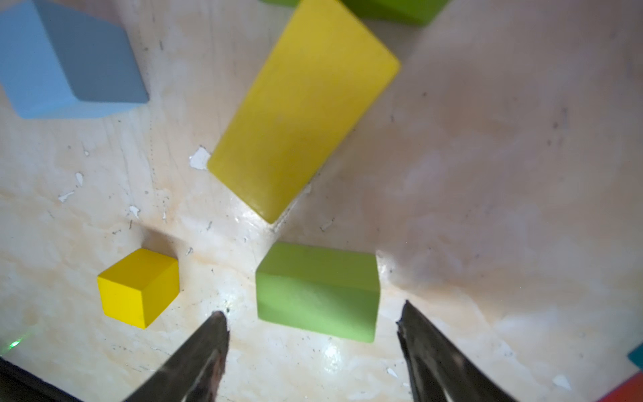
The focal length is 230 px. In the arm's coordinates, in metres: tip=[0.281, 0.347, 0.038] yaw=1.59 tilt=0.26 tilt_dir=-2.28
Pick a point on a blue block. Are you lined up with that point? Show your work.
Blue block: pixel (70, 74)
Spot straight below the gripper: (315, 323)
Offset right in the image ≈ -0.082 m
Offset up in the image ≈ 0.090 m
Image right, in the arm's axes = (cos(yaw), sin(yaw)) = (cos(1.59), sin(1.59)) = (-0.019, 1.000)
Image up, in the arm's axes = (-sin(yaw), cos(yaw)) = (-1.000, -0.019)
Move = offset right × image right + offset up × image up = -0.082 × (-0.019, 1.000) + 0.090 × (-1.000, -0.019) = (-0.088, -0.084) m
Target = tip + move = (0.281, 0.347) + (-0.088, -0.084) = (0.193, 0.263) m
Distance to move = √((-0.088)² + (-0.084)²) = 0.122 m
Lined up (within 0.02 m)? 0.122 ≥ 0.02, so no
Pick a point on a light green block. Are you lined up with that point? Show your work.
Light green block: pixel (318, 286)
Spot straight below the gripper: (315, 323)
Offset right in the image ≈ 0.001 m
Offset up in the image ≈ 0.018 m
Image right, in the arm's axes = (cos(yaw), sin(yaw)) = (cos(1.59), sin(1.59)) = (-0.019, 1.000)
Image up, in the arm's axes = (-sin(yaw), cos(yaw)) = (-1.000, -0.019)
Move = offset right × image right + offset up × image up = 0.001 × (-0.019, 1.000) + 0.018 × (-1.000, -0.019) = (-0.018, 0.001) m
Target = tip + move = (0.281, 0.347) + (-0.018, 0.001) = (0.263, 0.348) m
Distance to move = √((-0.018)² + 0.001²) = 0.018 m
Lined up (within 0.02 m)? 0.018 < 0.02, so yes
